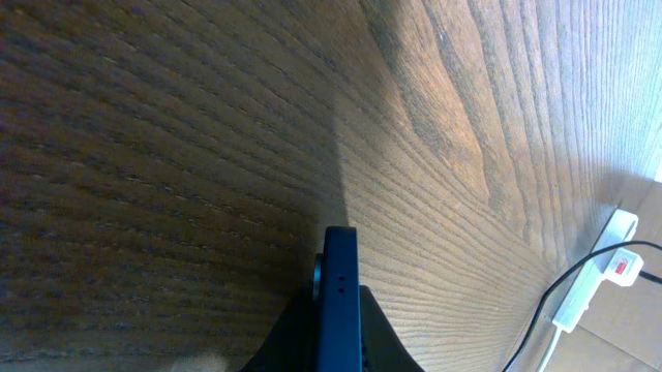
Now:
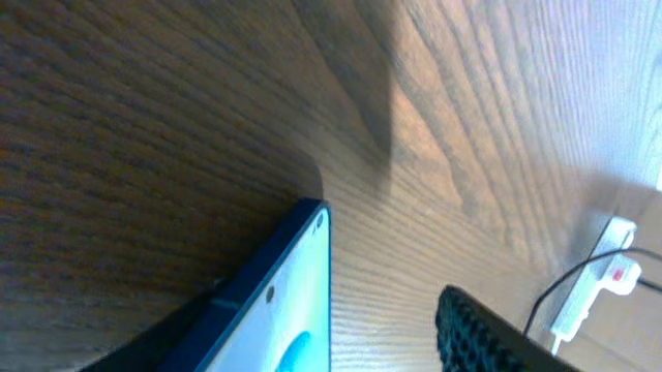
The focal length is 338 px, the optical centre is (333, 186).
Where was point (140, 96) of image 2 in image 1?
[148, 60]
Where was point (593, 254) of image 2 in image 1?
[596, 247]
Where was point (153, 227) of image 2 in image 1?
[164, 229]
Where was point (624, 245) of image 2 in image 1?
[627, 237]
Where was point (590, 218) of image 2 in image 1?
[596, 210]
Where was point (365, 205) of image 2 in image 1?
[398, 199]
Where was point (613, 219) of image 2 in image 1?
[617, 211]
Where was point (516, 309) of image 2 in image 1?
[526, 303]
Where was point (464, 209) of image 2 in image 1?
[491, 202]
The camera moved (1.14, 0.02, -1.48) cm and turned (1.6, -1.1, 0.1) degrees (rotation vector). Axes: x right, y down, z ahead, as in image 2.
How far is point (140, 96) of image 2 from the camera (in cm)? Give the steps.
Same point in image 1: (148, 60)
Lens distortion: small
With the camera's turn undone = (148, 60) rotated by (-1.6, 1.1, -0.1) degrees = (158, 72)
Shift in y = 72 - 96 = -24 px
Pixels from centre = 72 - 186 = -114 px
Depth = (focal length * move down - pixels from centre * move ahead) / shift = (338 * 0.02 - (-114) * (-1.48)) / (-24) = (6.76 - 168.72) / (-24) = -161.96 / (-24) = 6.7 cm
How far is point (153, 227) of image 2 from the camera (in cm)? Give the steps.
Same point in image 1: (164, 229)
Lens distortion: small
With the camera's turn undone = (164, 229) rotated by (-1.6, 1.1, -0.1) degrees = (171, 238)
Shift in x = 171 - 153 = 18 px
Pixels from centre = 171 - 333 = -162 px
Depth = (focal length * move right - pixels from centre * move ahead) / shift = (338 * 1.14 - (-162) * (-1.48)) / 18 = (385.32 - 239.76) / 18 = 145.56 / 18 = 8.1 cm
